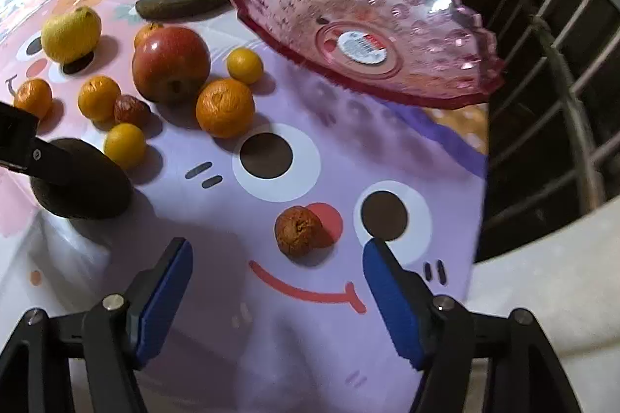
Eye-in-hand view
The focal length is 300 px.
Would the gripper need to open wider for the small wrinkled brown fruit near x=299, y=231 than for the red apple?
Answer:
no
If each were laid down on its own shelf, which would need the longer shelf, the small wrinkled brown fruit near x=299, y=231 or the red apple?
Answer:
the red apple
Which half of the photo could you skip when looking for the red apple, right or left?
Answer:
right
Using clock directions with 12 straight ahead, is the red apple nearer 9 o'clock or 3 o'clock for someone in front of the camera facing it?
Answer:
3 o'clock
